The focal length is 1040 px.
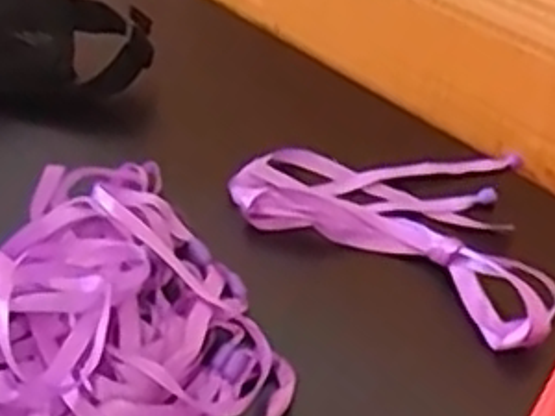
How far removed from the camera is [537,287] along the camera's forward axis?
21.18 inches

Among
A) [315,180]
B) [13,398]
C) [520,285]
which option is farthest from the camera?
[315,180]

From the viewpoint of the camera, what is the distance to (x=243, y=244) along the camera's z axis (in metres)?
0.596

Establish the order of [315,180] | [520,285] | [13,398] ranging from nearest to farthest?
1. [13,398]
2. [520,285]
3. [315,180]

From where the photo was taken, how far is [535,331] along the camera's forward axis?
0.520 metres

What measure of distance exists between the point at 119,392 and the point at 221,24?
0.416m

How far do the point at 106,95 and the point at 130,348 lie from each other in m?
0.219

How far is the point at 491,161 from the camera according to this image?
640 millimetres

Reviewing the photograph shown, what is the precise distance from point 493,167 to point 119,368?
0.892 feet

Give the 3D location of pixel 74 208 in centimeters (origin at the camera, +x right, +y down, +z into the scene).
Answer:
(-10.8, 0.0, 54.9)

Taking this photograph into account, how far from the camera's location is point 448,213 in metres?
0.604

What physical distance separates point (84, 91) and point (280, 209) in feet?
0.536

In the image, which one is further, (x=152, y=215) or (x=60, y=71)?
(x=60, y=71)

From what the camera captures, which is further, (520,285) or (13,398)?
(520,285)

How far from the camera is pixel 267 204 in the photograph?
23.11 inches

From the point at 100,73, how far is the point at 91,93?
14 millimetres

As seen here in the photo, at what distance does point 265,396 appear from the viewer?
0.491 metres

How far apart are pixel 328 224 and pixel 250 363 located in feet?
0.363

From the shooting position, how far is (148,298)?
0.533 m

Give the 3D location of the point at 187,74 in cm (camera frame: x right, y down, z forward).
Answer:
(-7.0, -10.4, 81.7)

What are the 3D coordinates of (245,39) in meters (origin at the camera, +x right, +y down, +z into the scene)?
(-0.026, -0.130, 0.820)

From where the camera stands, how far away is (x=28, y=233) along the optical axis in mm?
541
